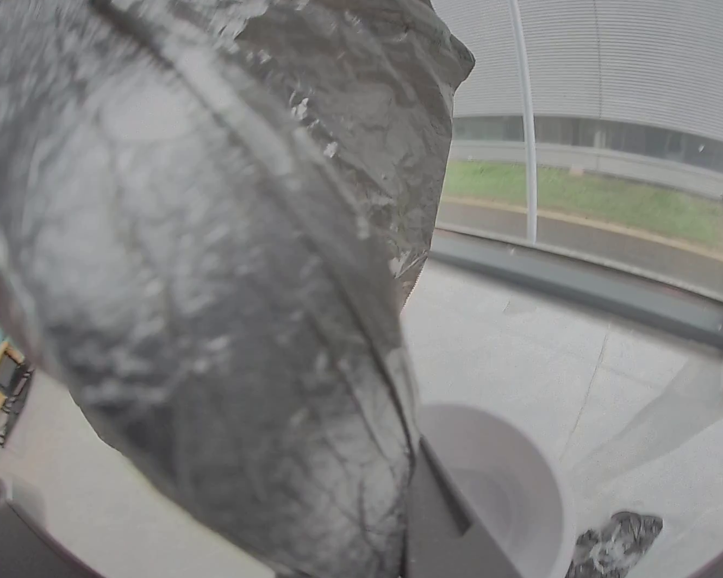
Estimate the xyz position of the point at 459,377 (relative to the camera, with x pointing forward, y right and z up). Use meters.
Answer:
(0.508, 0.184, -0.170)

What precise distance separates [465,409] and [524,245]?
0.498 metres

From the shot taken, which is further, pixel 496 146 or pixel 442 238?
pixel 442 238

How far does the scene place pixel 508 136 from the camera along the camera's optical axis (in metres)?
0.446

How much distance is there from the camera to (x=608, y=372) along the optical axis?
38.0 centimetres

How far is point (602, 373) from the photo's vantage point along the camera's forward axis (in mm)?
385

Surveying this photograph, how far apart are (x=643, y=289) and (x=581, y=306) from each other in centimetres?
13.5

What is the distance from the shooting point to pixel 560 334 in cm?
47.0

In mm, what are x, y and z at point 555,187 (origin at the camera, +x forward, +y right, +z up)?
(459, 380, 202)

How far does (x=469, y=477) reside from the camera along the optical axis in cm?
35.0

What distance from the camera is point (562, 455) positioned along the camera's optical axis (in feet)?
1.105

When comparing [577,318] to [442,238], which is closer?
[577,318]

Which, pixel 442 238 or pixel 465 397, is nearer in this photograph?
pixel 465 397

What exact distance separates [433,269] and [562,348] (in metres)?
0.382

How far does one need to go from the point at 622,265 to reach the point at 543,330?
222 mm

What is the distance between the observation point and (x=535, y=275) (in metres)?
0.537

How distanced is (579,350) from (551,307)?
0.376 ft

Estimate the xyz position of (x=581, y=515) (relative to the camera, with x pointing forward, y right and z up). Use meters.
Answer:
(0.265, 0.306, -0.333)

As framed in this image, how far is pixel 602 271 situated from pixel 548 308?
0.471 ft

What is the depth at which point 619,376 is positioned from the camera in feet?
1.198

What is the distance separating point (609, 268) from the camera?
1.507 feet
